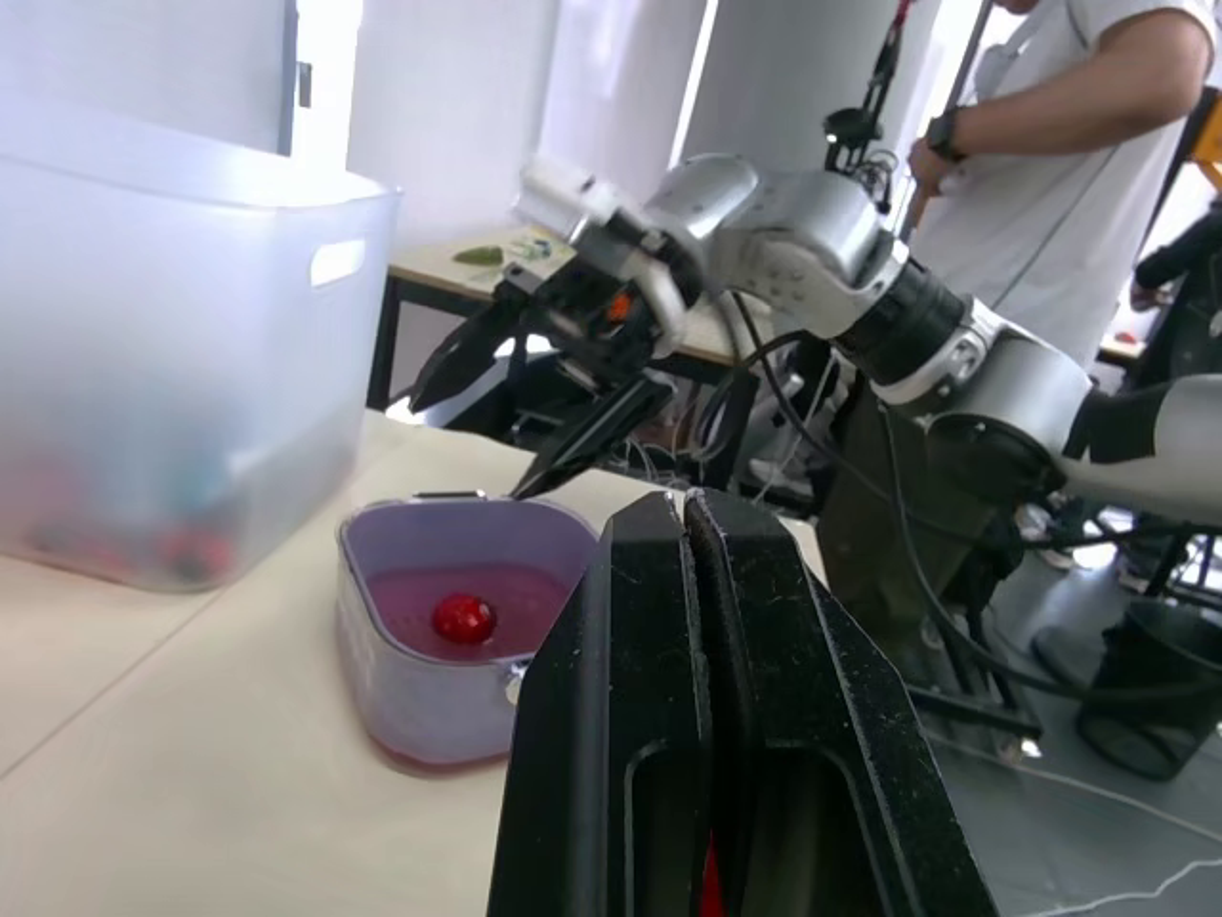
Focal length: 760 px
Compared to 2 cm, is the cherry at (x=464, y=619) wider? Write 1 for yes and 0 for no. 1
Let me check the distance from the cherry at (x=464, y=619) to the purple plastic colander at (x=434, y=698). About 7.8 cm.
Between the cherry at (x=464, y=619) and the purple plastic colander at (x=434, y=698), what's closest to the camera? The purple plastic colander.
